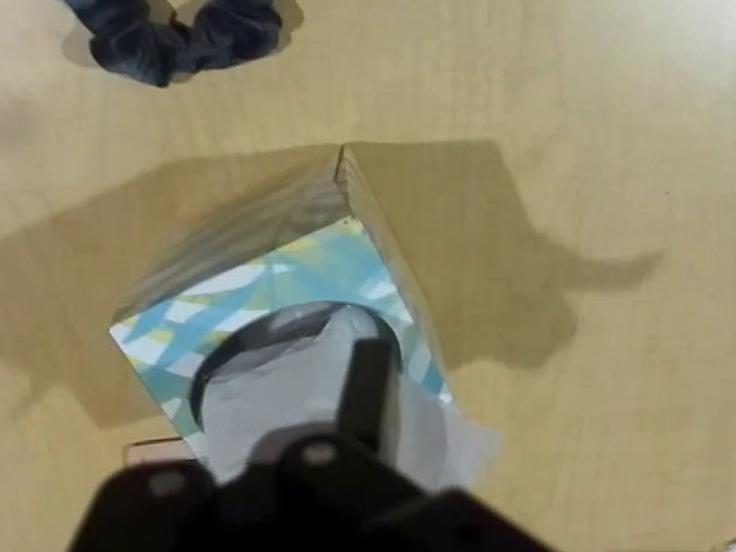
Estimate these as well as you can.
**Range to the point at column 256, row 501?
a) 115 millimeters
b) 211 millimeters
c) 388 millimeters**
a) 115 millimeters

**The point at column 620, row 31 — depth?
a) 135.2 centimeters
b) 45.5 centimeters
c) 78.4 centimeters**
b) 45.5 centimeters

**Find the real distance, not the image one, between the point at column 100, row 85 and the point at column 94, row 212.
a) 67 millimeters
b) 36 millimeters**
a) 67 millimeters

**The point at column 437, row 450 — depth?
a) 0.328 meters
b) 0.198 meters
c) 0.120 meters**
a) 0.328 meters

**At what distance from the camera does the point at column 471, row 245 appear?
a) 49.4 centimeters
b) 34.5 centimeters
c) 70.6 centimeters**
a) 49.4 centimeters

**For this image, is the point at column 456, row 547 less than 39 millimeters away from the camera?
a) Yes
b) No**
b) No

